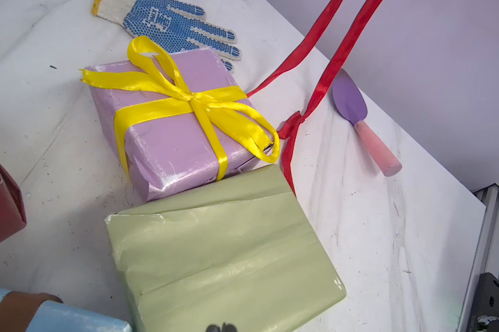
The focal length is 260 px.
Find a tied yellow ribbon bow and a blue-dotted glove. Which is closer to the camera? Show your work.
Tied yellow ribbon bow: pixel (216, 111), depth ~ 25.3 cm
Blue-dotted glove: pixel (151, 15), depth ~ 40.3 cm
Compare the depths: 25.3 < 40.3
Answer: tied yellow ribbon bow
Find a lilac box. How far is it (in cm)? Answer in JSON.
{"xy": [172, 161], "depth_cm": 21.9}
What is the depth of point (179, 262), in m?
0.196
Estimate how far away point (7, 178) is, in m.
0.211
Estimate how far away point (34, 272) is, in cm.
22.4
